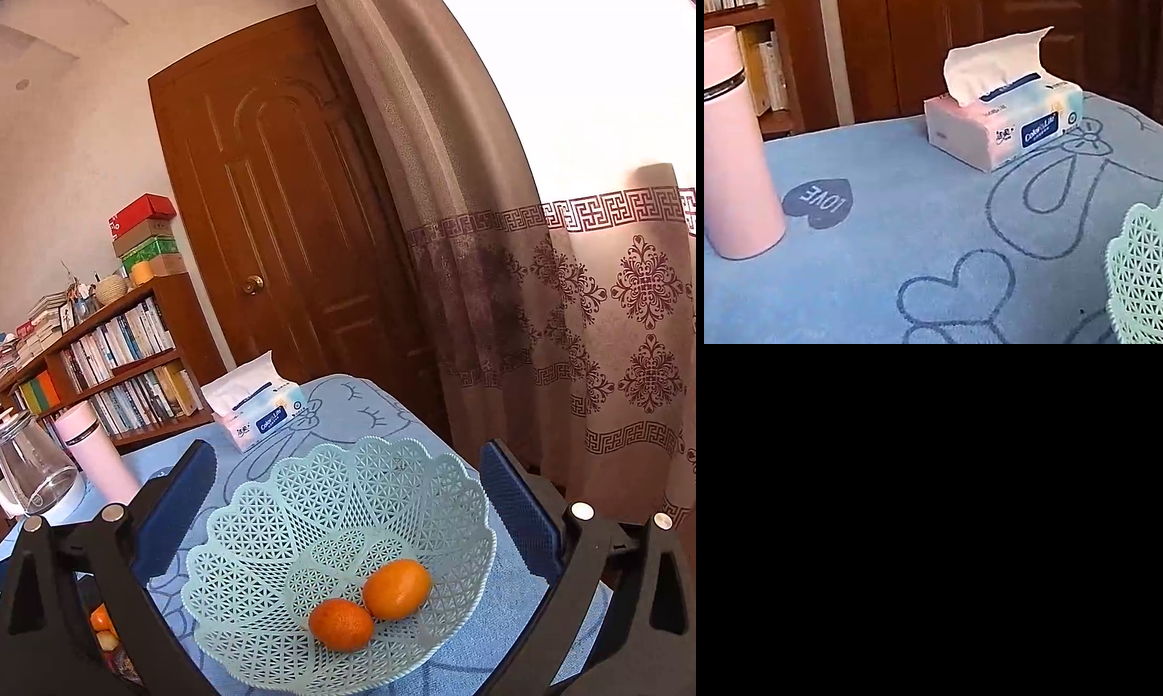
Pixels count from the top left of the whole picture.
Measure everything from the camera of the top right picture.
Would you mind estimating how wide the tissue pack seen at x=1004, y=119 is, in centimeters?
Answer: 12.9
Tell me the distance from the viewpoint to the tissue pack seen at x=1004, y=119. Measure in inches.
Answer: 16.3
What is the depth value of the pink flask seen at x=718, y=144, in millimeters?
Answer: 296
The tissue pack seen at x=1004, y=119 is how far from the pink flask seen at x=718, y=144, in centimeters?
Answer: 23.0
